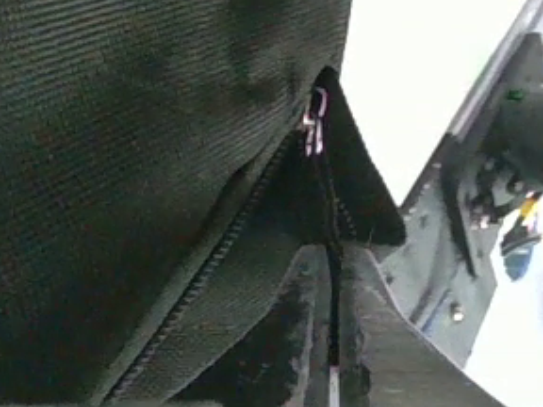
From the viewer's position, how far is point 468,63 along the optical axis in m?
0.47

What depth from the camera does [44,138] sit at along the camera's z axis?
0.437 feet

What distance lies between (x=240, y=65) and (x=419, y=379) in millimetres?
100

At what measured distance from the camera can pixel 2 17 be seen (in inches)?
4.62

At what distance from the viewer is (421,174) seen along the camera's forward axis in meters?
0.42

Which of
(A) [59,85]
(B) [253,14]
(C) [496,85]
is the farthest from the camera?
(C) [496,85]

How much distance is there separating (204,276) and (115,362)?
1.04 inches

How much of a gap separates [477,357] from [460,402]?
433mm

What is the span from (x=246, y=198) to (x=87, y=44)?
0.195ft

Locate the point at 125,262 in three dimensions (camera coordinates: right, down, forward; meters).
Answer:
(-0.027, 0.011, 0.158)

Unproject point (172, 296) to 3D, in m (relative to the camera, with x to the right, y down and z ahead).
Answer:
(-0.020, 0.019, 0.172)

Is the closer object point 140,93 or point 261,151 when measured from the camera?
point 140,93

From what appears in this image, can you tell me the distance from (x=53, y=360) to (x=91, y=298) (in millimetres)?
13

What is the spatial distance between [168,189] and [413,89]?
269 mm

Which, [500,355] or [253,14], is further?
[500,355]

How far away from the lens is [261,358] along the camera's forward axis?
0.306ft

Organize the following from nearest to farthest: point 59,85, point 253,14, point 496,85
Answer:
point 59,85 → point 253,14 → point 496,85

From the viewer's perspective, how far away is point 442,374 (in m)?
0.09

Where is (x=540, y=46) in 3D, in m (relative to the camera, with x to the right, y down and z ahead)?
(0.194, -0.114, 0.566)

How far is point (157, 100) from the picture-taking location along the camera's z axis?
0.15 m

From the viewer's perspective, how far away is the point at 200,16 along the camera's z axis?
0.506 feet

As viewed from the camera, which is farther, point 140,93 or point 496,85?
point 496,85

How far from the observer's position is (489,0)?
502 mm
